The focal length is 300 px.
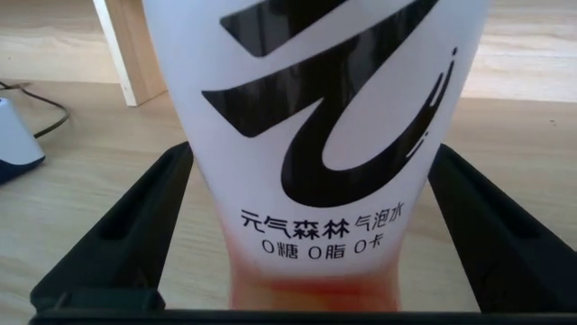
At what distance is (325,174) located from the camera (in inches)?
2.44

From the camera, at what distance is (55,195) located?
0.829ft

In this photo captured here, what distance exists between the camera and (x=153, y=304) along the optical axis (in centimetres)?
6.1

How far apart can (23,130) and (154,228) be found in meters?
0.294

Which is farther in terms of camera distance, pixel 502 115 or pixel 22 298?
pixel 502 115

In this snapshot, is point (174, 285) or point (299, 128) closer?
point (299, 128)

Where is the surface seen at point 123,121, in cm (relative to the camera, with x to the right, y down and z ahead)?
(-21.8, -6.1, 38.8)

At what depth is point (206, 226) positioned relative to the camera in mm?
213

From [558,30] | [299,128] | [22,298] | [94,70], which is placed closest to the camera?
[299,128]

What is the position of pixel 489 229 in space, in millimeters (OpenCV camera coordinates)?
(56, 17, 81)

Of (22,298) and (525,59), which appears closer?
(22,298)

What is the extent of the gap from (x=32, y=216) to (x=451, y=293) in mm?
302

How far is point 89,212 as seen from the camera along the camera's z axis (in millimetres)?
231

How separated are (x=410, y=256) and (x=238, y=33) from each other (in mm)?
177

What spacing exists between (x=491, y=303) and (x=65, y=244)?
246 millimetres

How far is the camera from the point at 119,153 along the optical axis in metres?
0.310

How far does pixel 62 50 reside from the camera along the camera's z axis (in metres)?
0.545

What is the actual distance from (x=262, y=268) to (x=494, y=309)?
0.063 meters

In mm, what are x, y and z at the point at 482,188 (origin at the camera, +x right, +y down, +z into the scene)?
(61, 7, 91)

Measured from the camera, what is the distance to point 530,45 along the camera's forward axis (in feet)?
1.092

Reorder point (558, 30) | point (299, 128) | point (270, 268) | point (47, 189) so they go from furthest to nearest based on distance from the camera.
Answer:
point (558, 30) → point (47, 189) → point (270, 268) → point (299, 128)

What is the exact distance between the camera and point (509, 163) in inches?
10.40

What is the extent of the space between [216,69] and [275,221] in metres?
0.037
